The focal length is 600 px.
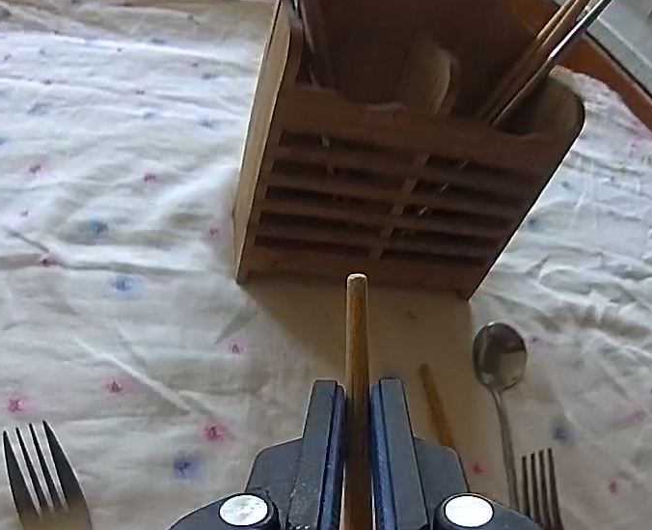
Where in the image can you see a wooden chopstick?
(358, 327)

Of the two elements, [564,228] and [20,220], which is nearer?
[20,220]

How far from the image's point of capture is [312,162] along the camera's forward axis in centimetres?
26.1

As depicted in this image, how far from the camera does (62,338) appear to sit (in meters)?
0.253

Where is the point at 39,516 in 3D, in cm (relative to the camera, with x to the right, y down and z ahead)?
(-11.0, 9.7, 19.5)

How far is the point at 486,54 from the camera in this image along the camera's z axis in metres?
0.292

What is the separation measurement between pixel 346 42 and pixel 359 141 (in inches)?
2.37

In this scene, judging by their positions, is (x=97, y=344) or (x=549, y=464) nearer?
(x=97, y=344)

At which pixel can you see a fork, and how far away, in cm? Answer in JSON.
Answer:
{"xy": [47, 482], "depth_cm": 20.2}

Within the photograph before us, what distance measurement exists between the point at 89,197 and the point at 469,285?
0.224 m

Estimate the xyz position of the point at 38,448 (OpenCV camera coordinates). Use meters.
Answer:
(-0.112, 0.071, 0.204)

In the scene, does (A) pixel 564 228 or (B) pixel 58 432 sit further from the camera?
(A) pixel 564 228

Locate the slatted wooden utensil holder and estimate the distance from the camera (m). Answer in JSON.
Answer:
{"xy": [409, 192], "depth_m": 0.281}

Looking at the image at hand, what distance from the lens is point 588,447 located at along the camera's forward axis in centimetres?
29.4

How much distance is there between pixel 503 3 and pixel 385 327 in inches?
7.17

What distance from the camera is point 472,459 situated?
27.1cm

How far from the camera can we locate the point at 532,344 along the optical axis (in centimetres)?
33.5

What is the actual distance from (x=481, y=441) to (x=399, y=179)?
135 millimetres

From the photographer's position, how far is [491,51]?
0.292 metres

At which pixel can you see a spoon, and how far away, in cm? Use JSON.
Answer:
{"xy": [501, 361], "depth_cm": 30.4}

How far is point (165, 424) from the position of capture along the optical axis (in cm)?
24.1
